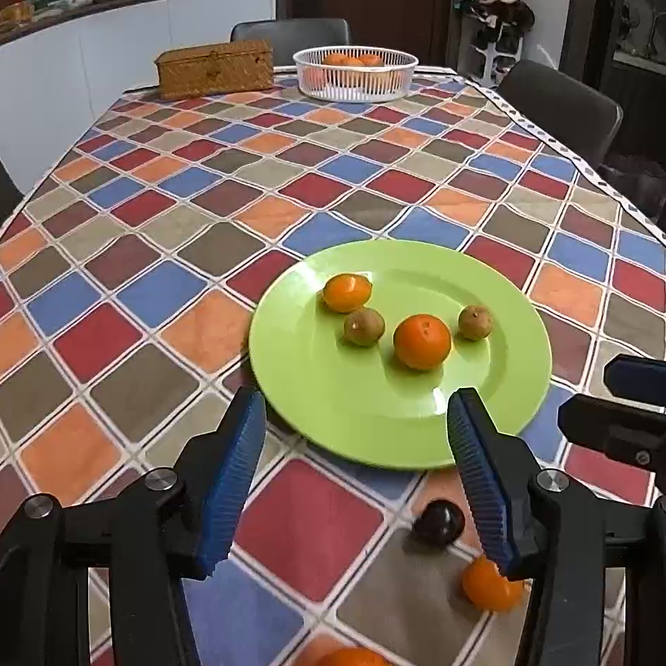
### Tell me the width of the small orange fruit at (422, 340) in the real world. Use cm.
For the small orange fruit at (422, 340), the width is 3.9 cm.

